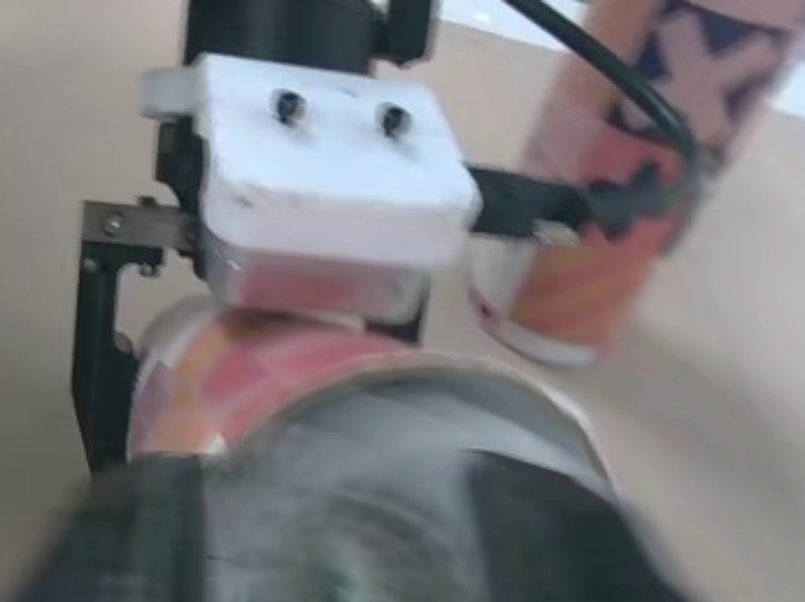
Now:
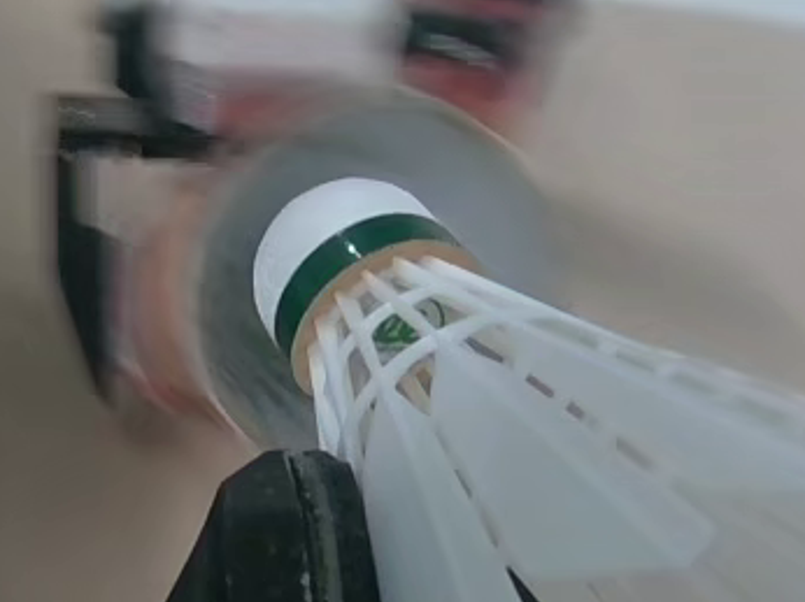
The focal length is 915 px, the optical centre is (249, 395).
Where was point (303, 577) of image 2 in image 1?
on the gripper
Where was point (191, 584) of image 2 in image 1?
on the gripper
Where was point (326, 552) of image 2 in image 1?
on the gripper
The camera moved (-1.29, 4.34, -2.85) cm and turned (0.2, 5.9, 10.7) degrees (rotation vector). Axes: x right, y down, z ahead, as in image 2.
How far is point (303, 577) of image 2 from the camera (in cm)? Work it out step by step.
In image 1: it moves with the camera, so can't triangulate
Depth: about 6.7 cm
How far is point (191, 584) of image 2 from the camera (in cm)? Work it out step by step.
In image 1: it moves with the camera, so can't triangulate
Depth: about 6.9 cm
